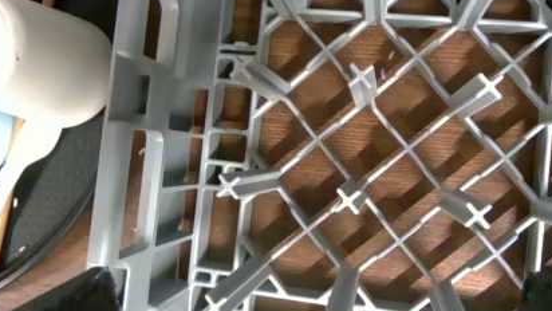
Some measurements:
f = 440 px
Suppose the matte white cup at column 8, row 59 and a cup placed at the exact middle of the image trade positions. Which way does the cup travel, left or right? Answer in JSON.
Answer:
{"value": "left"}
Is more or less of the matte white cup at column 8, row 59 found on the photo's left half than on its right half? Answer in JSON.
Answer:
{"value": "more"}
